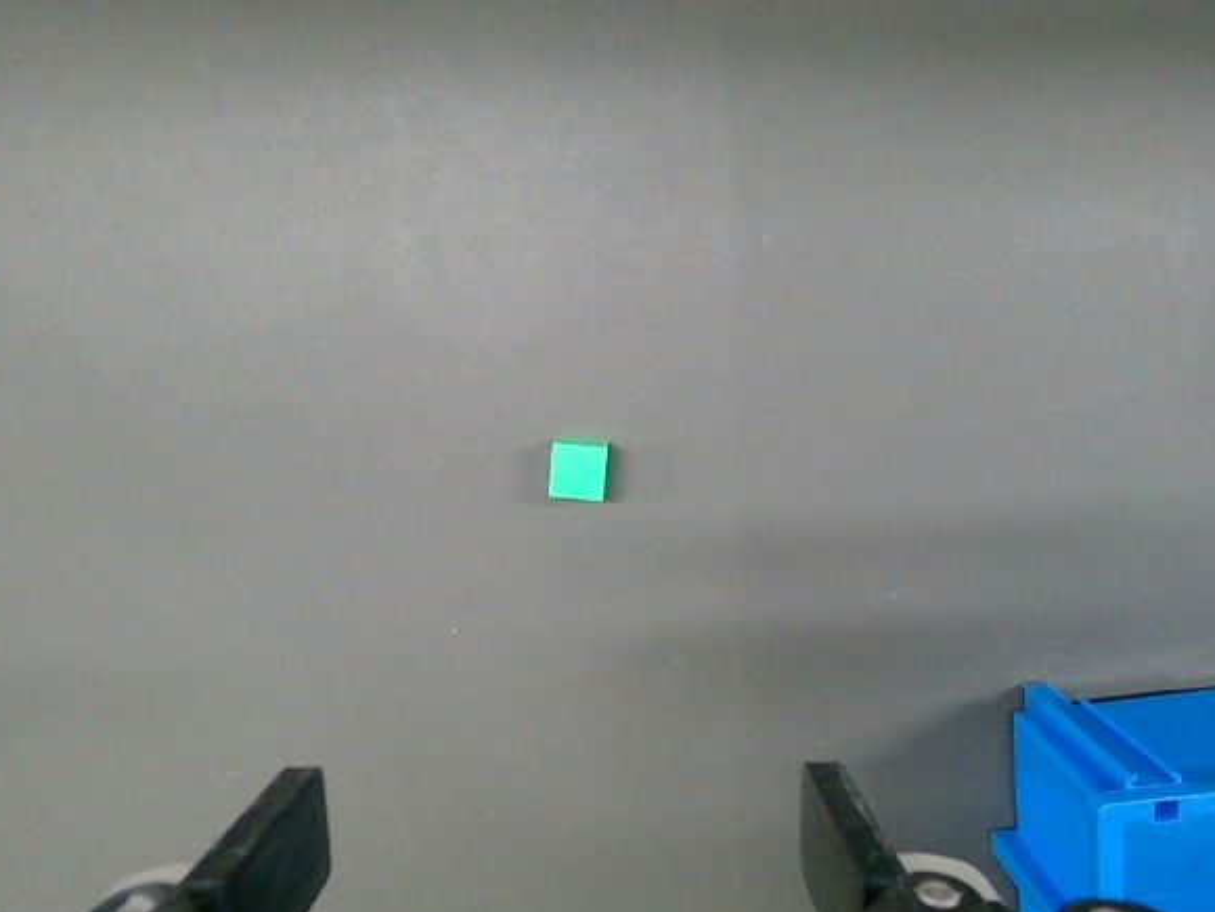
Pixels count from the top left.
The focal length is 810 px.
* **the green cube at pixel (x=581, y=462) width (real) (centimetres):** 3.6
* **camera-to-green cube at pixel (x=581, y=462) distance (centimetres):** 53.1
